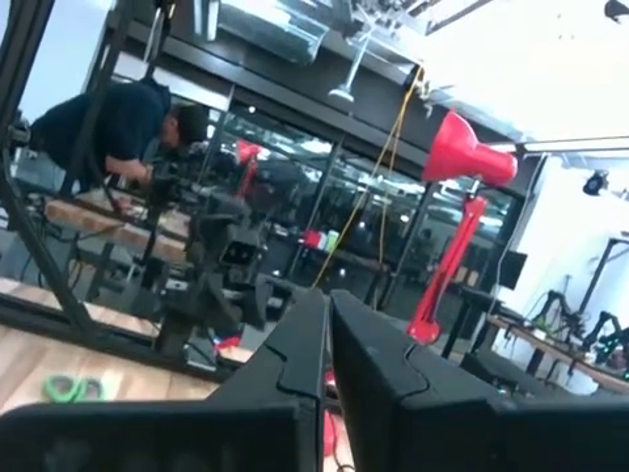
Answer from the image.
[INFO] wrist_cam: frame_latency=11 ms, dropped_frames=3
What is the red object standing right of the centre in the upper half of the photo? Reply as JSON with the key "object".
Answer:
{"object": "desk lamp"}
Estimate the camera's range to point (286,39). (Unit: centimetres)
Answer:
404 centimeters
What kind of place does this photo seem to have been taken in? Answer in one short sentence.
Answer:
It looks like a robotics lab or workshop with large glass panels.
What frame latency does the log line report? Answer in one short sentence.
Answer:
The log line reports a frame latency of 11 ms.
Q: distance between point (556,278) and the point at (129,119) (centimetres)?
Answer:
408 centimeters
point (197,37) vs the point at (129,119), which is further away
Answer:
Point (197,37)
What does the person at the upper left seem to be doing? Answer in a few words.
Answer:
Leaning over a workbench, working
